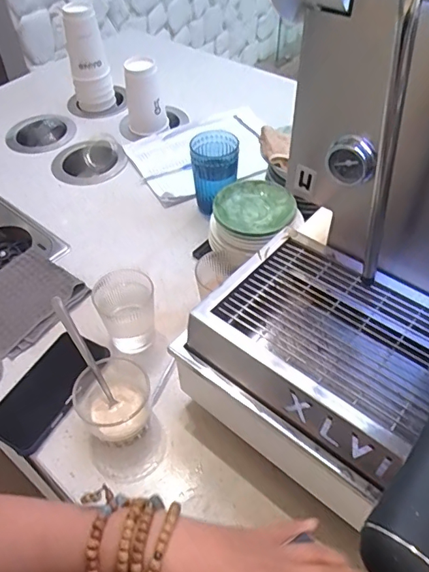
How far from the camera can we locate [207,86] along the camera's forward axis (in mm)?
1509

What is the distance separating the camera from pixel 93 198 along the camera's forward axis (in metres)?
0.853

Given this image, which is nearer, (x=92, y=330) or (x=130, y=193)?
(x=92, y=330)

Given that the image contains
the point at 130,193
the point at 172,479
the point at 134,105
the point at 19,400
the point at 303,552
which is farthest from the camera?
the point at 134,105

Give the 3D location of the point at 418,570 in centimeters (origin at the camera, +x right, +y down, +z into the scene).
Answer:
(9.7, 13.5, 22.7)

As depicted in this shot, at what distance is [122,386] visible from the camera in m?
0.555

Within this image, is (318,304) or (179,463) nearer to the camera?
(318,304)

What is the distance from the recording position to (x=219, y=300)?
1.557 ft

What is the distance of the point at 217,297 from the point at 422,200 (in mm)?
223

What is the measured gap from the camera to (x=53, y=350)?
618 millimetres

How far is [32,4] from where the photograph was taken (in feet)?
5.328

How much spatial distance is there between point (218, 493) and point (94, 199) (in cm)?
56.2

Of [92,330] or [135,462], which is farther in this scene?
[92,330]

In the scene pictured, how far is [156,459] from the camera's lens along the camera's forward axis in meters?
0.539

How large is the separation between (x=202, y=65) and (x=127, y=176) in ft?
2.622

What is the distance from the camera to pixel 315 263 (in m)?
0.511

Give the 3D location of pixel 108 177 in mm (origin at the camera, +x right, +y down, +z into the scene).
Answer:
(-200, -204, 874)

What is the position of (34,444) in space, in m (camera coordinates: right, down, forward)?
(-0.205, 0.181, 0.526)

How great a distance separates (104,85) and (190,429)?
30.59 inches

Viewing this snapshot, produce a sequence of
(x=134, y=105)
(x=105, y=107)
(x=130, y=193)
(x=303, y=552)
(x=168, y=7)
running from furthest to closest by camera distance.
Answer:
1. (x=168, y=7)
2. (x=105, y=107)
3. (x=134, y=105)
4. (x=130, y=193)
5. (x=303, y=552)

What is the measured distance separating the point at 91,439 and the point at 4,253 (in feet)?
1.241

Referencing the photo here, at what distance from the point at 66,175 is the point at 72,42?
27.3 cm

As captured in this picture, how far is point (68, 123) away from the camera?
97.3 centimetres
